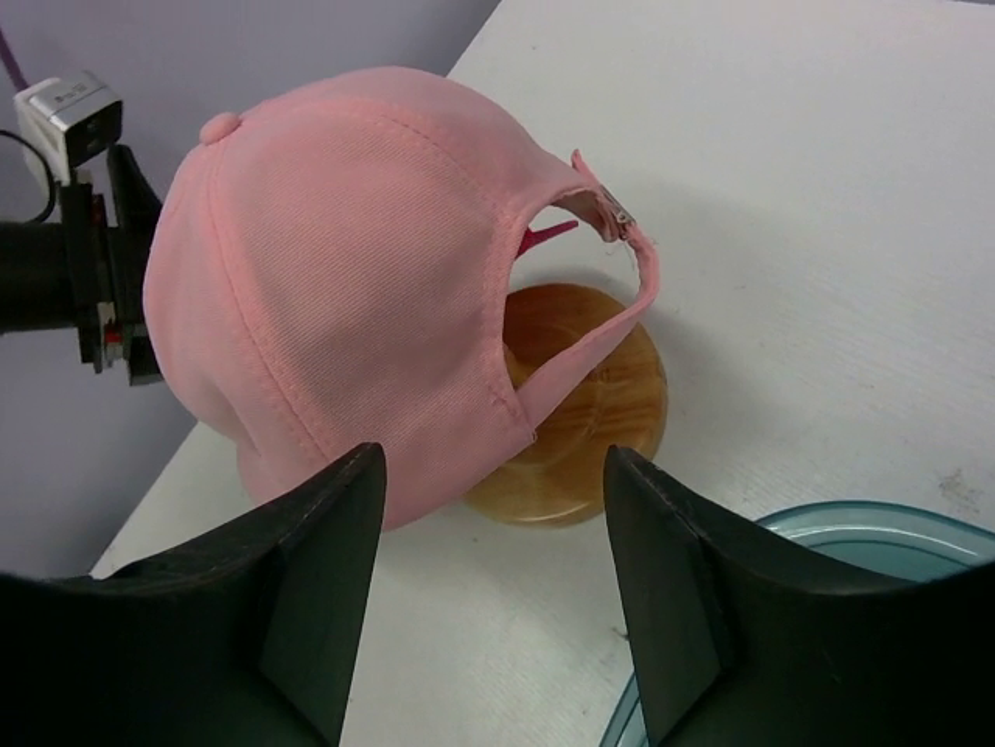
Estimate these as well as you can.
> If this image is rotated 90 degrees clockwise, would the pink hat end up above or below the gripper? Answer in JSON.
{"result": "above"}
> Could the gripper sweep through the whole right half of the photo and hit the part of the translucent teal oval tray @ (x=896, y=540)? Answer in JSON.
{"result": "yes"}
